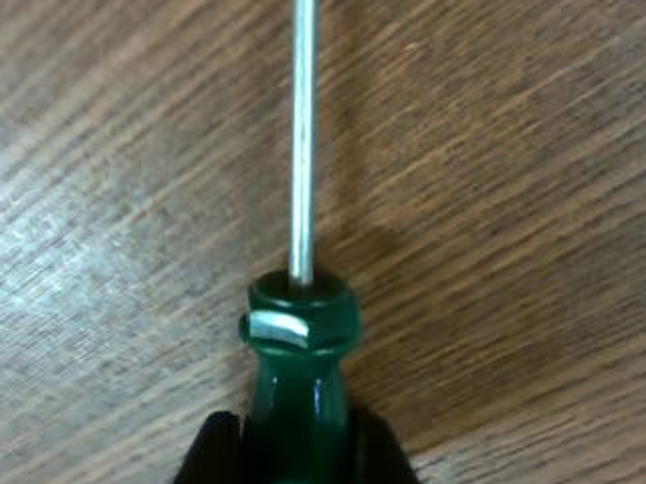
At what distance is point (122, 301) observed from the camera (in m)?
0.098

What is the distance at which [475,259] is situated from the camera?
0.290 ft

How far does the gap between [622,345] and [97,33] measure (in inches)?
3.22

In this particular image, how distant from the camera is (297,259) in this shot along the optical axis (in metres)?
0.089

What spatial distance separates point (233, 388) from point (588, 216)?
56 mm

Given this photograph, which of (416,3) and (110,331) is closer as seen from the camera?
(416,3)

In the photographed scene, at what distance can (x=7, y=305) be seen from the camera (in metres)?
0.101

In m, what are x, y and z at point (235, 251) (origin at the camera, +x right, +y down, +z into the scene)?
(-0.012, 0.001, 0.093)

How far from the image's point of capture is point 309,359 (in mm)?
85

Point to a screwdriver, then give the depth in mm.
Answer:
(301,374), 85 mm

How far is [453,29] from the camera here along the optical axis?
79mm

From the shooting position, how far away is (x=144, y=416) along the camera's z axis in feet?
0.341

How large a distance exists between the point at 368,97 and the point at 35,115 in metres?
0.047

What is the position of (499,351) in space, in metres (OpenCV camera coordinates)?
(0.024, 0.015, 0.092)

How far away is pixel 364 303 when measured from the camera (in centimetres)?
9.2

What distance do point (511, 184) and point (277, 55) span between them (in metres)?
0.034
